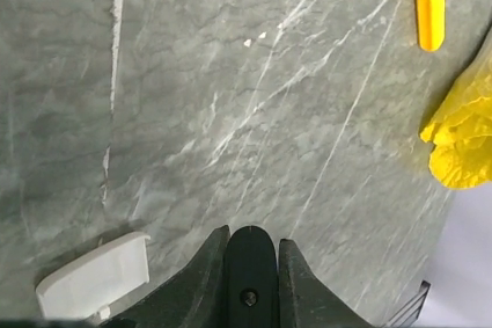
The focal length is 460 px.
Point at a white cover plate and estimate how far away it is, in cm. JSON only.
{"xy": [94, 277], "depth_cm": 18.6}
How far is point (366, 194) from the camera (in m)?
0.401
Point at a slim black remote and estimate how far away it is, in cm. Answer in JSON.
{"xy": [250, 310], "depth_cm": 8.6}
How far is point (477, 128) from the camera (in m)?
0.445
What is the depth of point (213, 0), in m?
0.186
